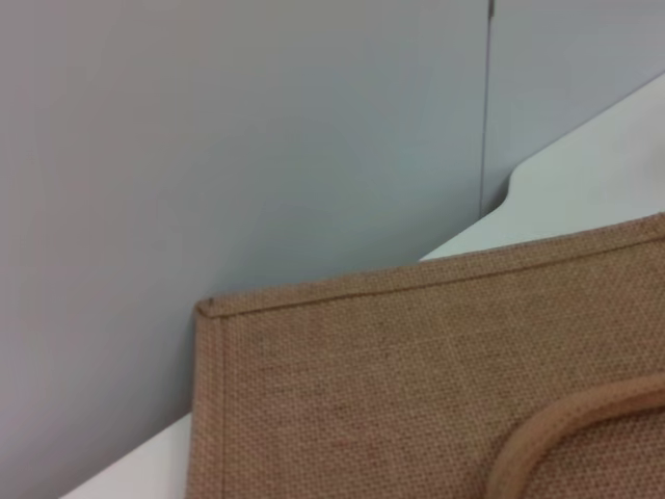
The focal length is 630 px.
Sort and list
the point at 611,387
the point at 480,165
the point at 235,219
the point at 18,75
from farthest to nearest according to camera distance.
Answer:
the point at 480,165 > the point at 235,219 > the point at 611,387 > the point at 18,75

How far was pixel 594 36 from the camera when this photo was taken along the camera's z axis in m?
0.458

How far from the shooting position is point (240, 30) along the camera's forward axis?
0.266 metres

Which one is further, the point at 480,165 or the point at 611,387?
the point at 480,165

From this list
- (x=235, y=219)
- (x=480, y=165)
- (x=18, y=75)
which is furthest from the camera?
(x=480, y=165)

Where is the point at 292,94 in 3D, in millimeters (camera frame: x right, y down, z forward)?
(-16, -74, 297)

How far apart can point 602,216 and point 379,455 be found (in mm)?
239

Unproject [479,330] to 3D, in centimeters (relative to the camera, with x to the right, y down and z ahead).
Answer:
(7.1, 3.6, 29.3)

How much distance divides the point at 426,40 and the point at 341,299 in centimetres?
14.9

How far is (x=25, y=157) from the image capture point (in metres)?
0.232

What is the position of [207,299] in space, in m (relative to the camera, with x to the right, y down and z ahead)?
(-0.059, 0.023, 0.313)

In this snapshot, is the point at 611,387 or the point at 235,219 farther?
the point at 235,219

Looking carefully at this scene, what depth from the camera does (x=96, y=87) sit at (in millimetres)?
237

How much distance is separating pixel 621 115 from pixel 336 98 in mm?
301

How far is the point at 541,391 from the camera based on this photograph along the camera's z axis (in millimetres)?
264

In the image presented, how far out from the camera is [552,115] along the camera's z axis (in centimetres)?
46.2

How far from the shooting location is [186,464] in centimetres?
27.9

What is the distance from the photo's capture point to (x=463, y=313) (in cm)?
30.1

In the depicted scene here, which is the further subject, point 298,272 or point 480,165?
point 480,165

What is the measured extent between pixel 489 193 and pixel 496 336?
0.593ft

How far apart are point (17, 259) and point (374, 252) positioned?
205 mm

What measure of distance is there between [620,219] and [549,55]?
0.120 meters

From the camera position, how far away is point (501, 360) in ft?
0.914
